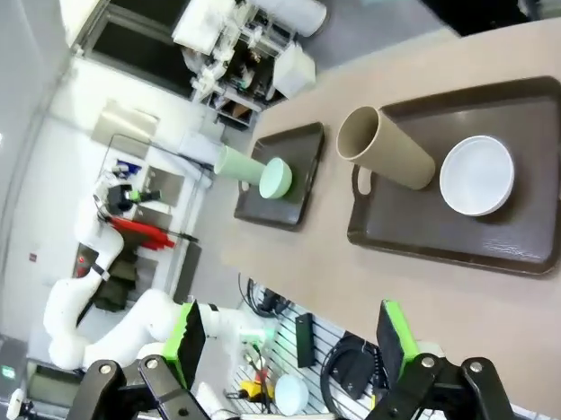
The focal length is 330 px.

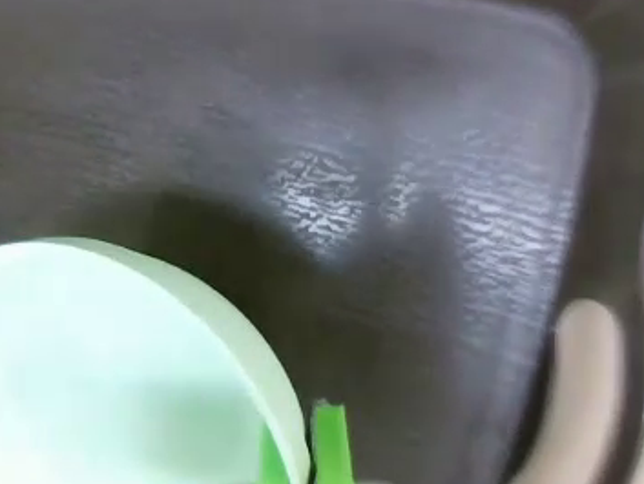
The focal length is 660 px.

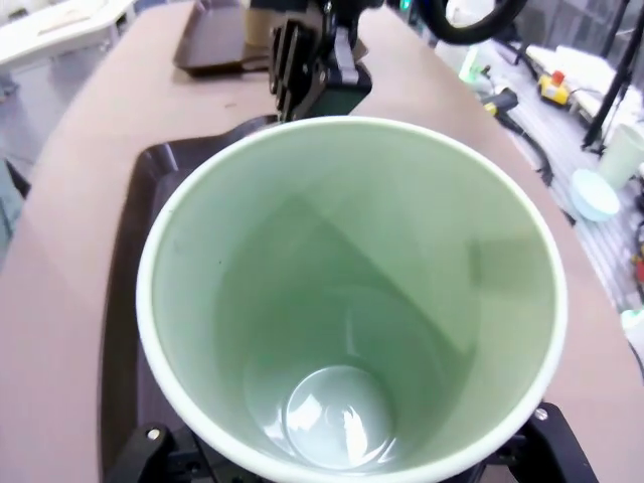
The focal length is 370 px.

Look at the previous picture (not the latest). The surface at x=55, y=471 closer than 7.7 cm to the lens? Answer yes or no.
no
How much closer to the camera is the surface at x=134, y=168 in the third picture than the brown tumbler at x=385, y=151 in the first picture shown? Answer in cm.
13.0 cm
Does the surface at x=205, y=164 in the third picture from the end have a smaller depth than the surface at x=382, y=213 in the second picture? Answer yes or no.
no
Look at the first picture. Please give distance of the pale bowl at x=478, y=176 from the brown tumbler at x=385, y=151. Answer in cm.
15.4 cm
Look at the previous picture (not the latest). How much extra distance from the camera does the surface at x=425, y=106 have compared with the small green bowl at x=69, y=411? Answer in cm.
2.9 cm
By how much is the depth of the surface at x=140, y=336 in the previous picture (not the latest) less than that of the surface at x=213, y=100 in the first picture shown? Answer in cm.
331.0 cm
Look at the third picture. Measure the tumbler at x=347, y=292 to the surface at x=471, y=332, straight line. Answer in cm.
5.6 cm
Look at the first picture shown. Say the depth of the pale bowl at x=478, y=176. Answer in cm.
42.3 cm
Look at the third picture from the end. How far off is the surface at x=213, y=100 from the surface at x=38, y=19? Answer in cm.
211.1 cm
